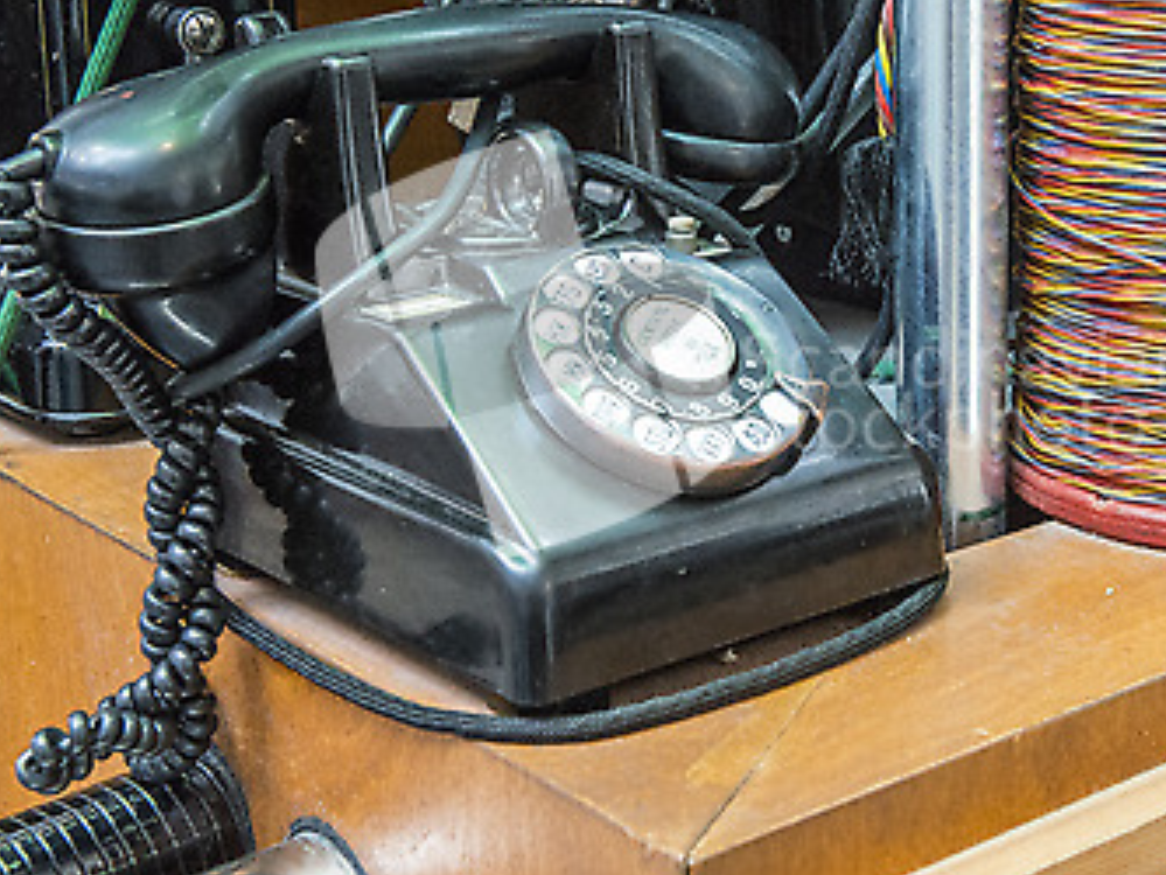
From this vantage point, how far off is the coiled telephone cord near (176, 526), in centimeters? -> Approximately 93.5 centimeters.
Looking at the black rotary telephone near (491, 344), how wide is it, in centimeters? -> Approximately 18.5 centimeters.
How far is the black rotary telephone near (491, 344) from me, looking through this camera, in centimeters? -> Approximately 90.7 centimeters.
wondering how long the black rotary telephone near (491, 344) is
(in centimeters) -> Approximately 27.1 centimeters.
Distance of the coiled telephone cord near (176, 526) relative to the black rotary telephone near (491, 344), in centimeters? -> Approximately 10.9 centimeters.
